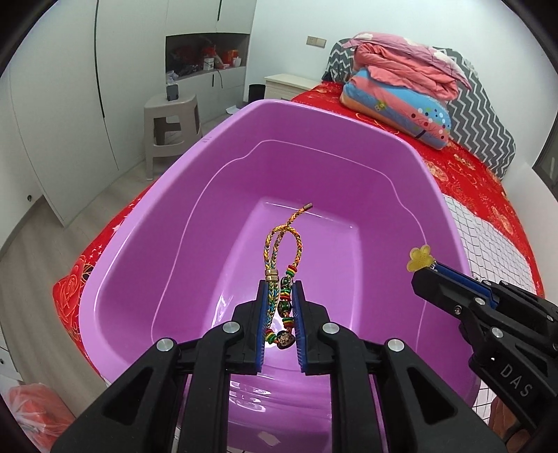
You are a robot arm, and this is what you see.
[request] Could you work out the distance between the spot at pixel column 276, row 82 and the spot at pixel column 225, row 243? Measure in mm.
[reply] 1626 mm
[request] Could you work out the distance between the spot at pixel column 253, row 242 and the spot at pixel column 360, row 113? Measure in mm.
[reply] 979 mm
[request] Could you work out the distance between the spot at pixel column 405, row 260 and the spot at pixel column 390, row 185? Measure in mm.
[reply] 132 mm
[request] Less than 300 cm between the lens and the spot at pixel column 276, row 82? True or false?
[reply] true
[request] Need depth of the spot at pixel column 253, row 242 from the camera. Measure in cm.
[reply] 33.3 cm
